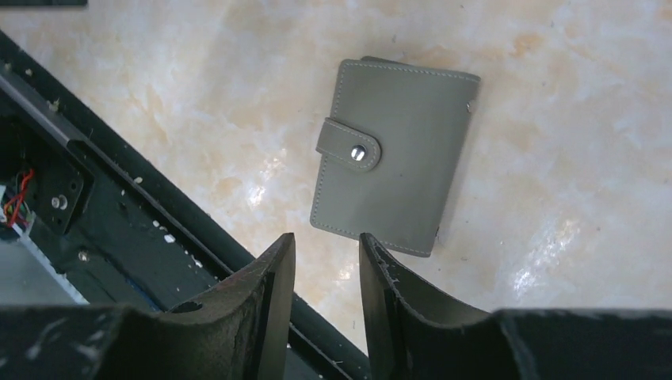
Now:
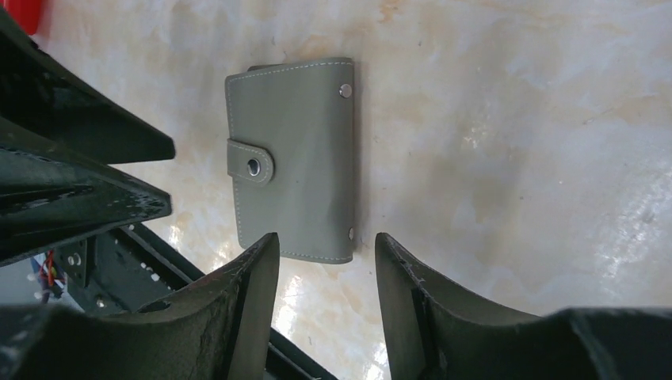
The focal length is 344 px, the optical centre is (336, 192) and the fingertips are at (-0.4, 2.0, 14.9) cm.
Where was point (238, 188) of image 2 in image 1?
[327, 168]
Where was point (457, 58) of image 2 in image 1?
[574, 104]
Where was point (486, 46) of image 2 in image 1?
[602, 102]
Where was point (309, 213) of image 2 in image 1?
[406, 207]
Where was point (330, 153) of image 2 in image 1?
[442, 157]
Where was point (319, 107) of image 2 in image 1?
[442, 113]
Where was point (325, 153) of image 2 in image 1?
[437, 156]
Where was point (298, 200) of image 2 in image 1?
[397, 193]
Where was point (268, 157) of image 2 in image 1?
[377, 147]
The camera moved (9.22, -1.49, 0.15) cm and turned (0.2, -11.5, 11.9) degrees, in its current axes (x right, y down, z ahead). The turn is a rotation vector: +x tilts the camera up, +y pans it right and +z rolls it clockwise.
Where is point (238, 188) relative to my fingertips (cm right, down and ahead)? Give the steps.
Match in image 1: (327, 168)
Lens distortion: small
Without the rotation = (327, 168) rotated by (-0.2, 11.5, -11.9) degrees = (391, 164)
Shift in x = 391 - 238 = 153 px
Pixels from centre = 391 - 336 = 55 px
Depth = (focal length · move right - pixels from centre · move ahead) / shift = (344 · 9.22 - 55 · 0.15) / 153 = (3171.68 - 8.25) / 153 = 3163.43 / 153 = 20.7 cm
Right of the camera = (x - centre x) · depth / focal length = (238 - 336) · 20.7 / 344 = -5.9 cm
Down from the camera = (y - centre y) · depth / focal length = (188 - 192) · 20.7 / 344 = -0.2 cm
From the fingertips = (right, down, depth) - fingertips = (-5.9, -0.2, 20.7) - (-0.4, 2.0, 14.9) = (-5.5, -2.2, 5.8) cm
Would closing now pinch that exact spot? no
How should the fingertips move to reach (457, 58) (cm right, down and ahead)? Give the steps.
Match in image 1: (574, 104)
Lens distortion: small
Without the rotation = (574, 104) rotated by (-0.2, 11.5, -11.9) degrees = (664, 26)
Shift in x = 664 - 457 = 207 px
Pixels from centre = 664 - 336 = 328 px
Depth = (focal length · move right - pixels from centre · move ahead) / shift = (344 · 9.22 - 328 · 0.15) / 207 = (3171.68 - 49.2) / 207 = 3122.48 / 207 = 15.1 cm
Right of the camera = (x - centre x) · depth / focal length = (457 - 336) · 15.1 / 344 = 5.3 cm
Down from the camera = (y - centre y) · depth / focal length = (58 - 192) · 15.1 / 344 = -5.9 cm
From the fingertips = (right, down, depth) - fingertips = (5.3, -5.9, 15.1) - (-0.4, 2.0, 14.9) = (5.7, -7.9, 0.2) cm
Would closing now pinch that exact spot? no
